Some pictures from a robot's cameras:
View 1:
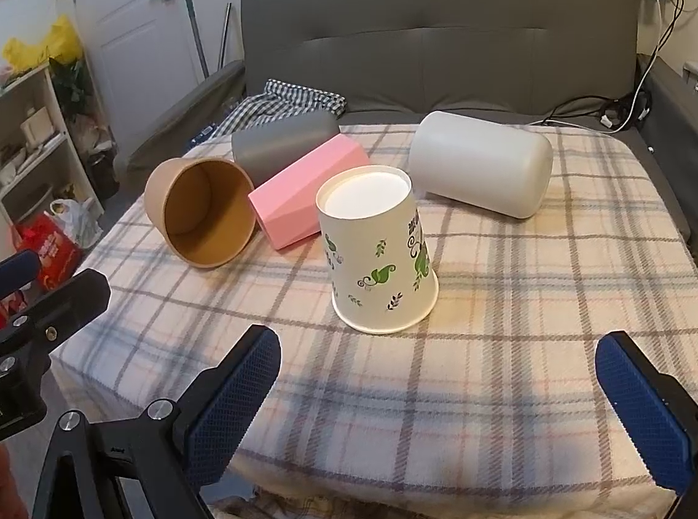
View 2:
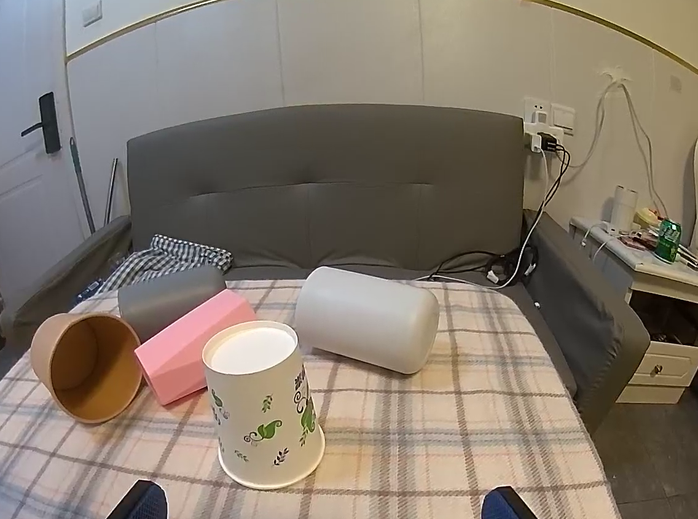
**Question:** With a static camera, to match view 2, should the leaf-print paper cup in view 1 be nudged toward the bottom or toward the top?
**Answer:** toward the bottom

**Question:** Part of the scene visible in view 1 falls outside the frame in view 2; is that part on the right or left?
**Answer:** left

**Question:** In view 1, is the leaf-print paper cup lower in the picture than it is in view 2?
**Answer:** no

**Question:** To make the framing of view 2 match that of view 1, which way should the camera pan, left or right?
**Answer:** left

